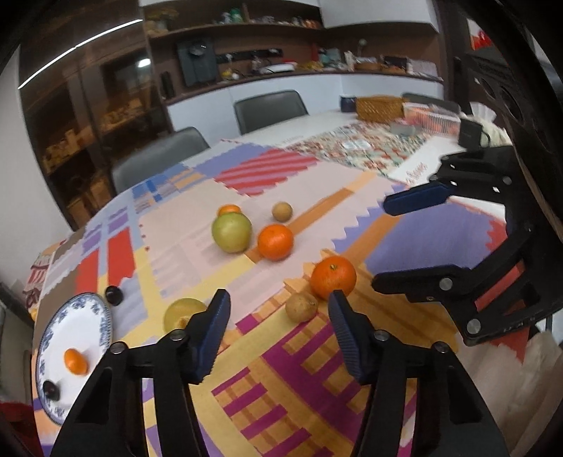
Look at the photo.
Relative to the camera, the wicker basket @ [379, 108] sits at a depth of 62 cm.
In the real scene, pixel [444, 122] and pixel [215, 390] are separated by 87 cm, point to point.
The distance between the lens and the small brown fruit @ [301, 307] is 17 cm.
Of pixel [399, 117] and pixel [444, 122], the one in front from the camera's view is pixel [444, 122].
